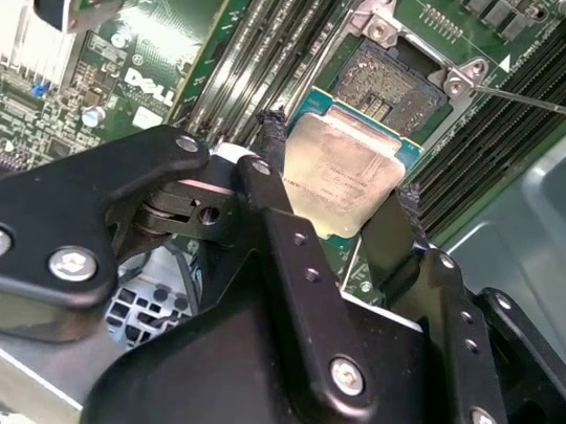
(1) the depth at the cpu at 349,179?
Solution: Looks like 14 cm.
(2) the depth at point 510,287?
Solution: Looks like 20 cm.
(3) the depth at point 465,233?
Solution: Looks like 24 cm.
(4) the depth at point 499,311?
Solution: Looks like 11 cm.
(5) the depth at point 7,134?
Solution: Looks like 23 cm.
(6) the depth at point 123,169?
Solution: Looks like 9 cm.
